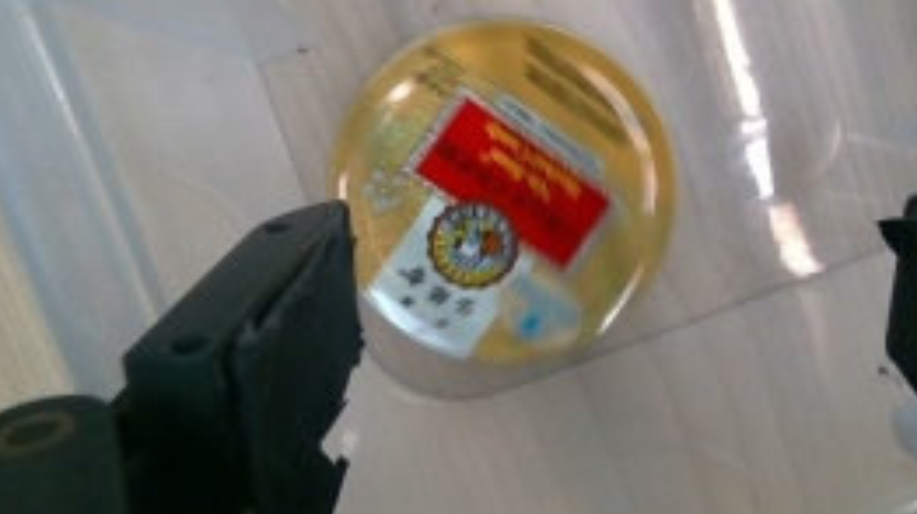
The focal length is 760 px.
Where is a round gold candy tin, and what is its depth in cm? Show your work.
Pixel: (505, 180)
Edge pixels: (460, 25), (552, 351)
Span in the image = √((552 - 460)² + (351 - 25)²) = 339 px
Actual span ≈ 7.1 cm
Depth = focal length · actual span / span in the image = 760 · 7.1 / 339 = 15.9 cm
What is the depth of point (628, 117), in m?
0.158
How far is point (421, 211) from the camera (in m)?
0.154
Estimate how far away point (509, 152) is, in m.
0.154
